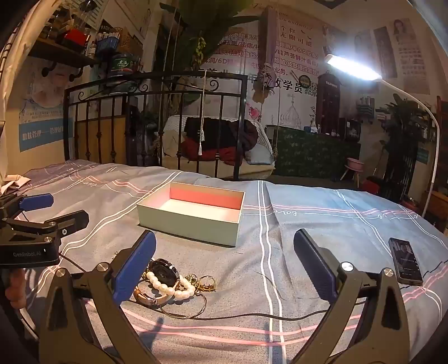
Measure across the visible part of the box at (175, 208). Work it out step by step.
Physical size ≈ 22.0 cm
Opposite edges: (140, 202), (240, 220)
Size in the image = sqrt((240 - 140)^2 + (220 - 202)^2) = 102 px
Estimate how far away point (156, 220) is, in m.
0.303
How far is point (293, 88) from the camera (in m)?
2.522
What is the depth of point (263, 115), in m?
2.638
